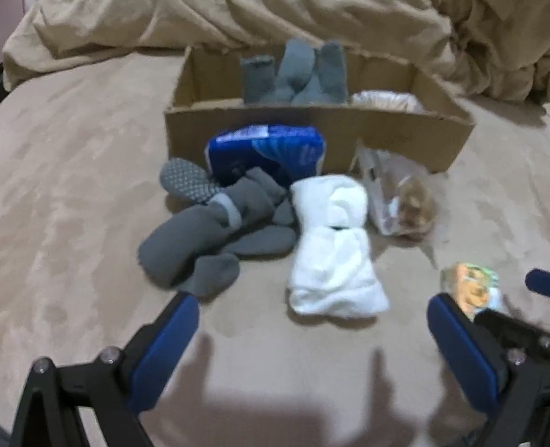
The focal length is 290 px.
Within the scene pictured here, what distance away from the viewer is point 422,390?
0.469ft

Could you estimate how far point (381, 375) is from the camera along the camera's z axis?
0.486 ft

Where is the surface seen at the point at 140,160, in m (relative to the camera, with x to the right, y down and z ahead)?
(-0.118, -0.053, 0.225)

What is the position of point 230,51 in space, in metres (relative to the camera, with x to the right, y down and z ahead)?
(-0.048, -0.164, 0.237)

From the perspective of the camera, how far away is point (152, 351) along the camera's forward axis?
0.080 metres

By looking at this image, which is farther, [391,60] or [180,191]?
[391,60]

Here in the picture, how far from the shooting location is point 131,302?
0.158 metres

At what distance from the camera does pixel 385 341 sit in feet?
0.521

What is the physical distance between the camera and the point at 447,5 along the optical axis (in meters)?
0.309

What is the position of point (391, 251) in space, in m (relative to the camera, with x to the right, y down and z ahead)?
(0.083, 0.021, 0.193)

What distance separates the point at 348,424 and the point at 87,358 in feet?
0.534

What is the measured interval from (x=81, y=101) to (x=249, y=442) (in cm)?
39.8

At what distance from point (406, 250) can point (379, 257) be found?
2.5cm

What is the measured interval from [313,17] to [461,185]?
0.294 metres

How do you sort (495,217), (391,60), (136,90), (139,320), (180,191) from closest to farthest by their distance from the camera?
(139,320)
(180,191)
(495,217)
(391,60)
(136,90)

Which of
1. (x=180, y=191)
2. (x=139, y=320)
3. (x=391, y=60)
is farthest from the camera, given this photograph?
(x=391, y=60)

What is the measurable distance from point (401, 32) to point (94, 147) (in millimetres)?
414

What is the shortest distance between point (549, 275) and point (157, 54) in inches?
21.64

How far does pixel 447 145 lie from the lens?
0.685 ft

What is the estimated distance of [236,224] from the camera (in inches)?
6.61

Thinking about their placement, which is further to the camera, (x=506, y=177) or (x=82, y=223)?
(x=506, y=177)

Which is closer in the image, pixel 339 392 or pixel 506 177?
pixel 339 392

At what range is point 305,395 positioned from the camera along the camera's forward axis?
0.141 metres
